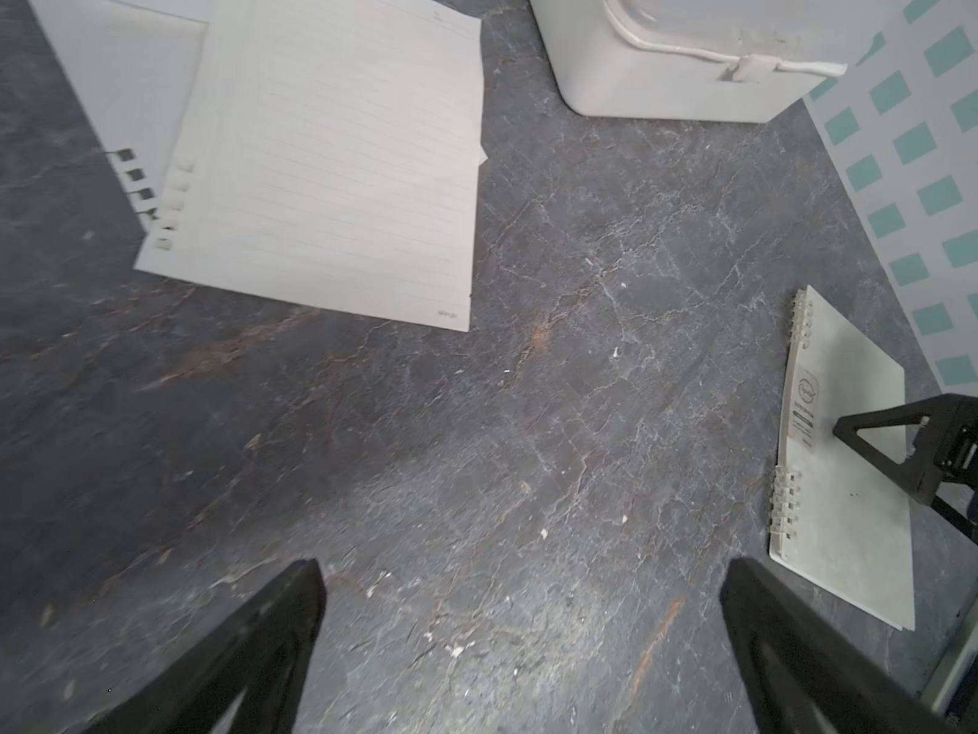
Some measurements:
how much the gripper must go left-right, up-down and front-back for touching the large lined page at (321, 181) (cm)? No need to be exact. Say it as you would aloud.
Answer:
ten centimetres to the left / seven centimetres up / seventeen centimetres forward
